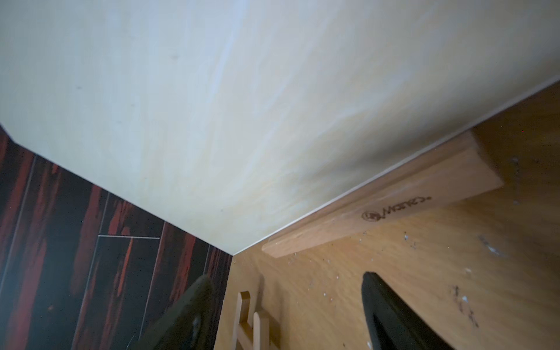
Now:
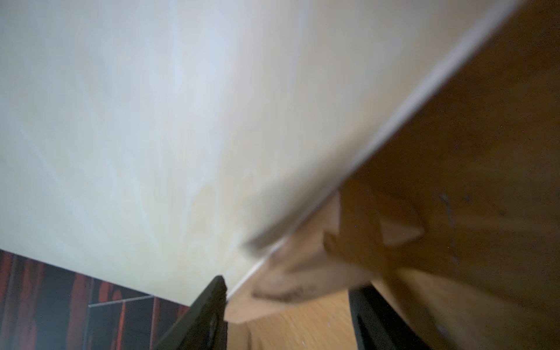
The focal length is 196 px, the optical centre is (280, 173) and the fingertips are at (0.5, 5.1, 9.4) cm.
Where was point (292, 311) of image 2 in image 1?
[326, 254]
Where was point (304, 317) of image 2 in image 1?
[342, 256]
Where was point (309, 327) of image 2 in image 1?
[346, 264]
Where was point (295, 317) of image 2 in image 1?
[330, 258]
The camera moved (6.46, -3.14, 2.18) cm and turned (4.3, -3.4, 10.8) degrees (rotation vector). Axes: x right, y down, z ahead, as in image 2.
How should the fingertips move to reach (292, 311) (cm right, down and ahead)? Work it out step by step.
Match in image 1: (326, 254)
Lens distortion: small
Without the rotation = (326, 254) rotated by (-4.3, 3.4, -10.8) degrees = (357, 262)
Disparity in x = 357 - 292 = 65 px
Pixels from centre = 357 - 280 = 77 px
Depth = (focal length · move right - pixels from centre · move ahead) / disparity = (196 · 6.46 - 77 · 2.18) / 65 = (1266.16 - 167.86) / 65 = 1098.3 / 65 = 16.9 cm
Right of the camera ≈ 1.0 cm
Down from the camera ≈ 11.1 cm
From the fingertips = (right, down, depth) - fingertips = (1.0, 11.1, 16.9) - (0.5, 5.1, 9.4) = (0.5, 6.0, 7.5) cm
Would the fingertips close on that exact spot? no
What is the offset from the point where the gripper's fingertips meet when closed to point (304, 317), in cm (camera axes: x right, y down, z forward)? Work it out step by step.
Match in image 1: (342, 256)
Lens distortion: small
Without the rotation = (342, 256) rotated by (-4.3, 3.4, -10.8) degrees = (374, 261)
Disparity in x = 374 - 304 = 70 px
Pixels from centre = 374 - 280 = 94 px
Depth = (focal length · move right - pixels from centre · move ahead) / disparity = (196 · 6.46 - 94 · 2.18) / 70 = (1266.16 - 204.92) / 70 = 1061.24 / 70 = 15.2 cm
Right of the camera ≈ 1.8 cm
Down from the camera ≈ 10.4 cm
From the fingertips = (right, down, depth) - fingertips = (1.8, 10.4, 15.2) - (0.5, 5.1, 9.4) = (1.3, 5.3, 5.8) cm
Would the fingertips close on that exact spot? no
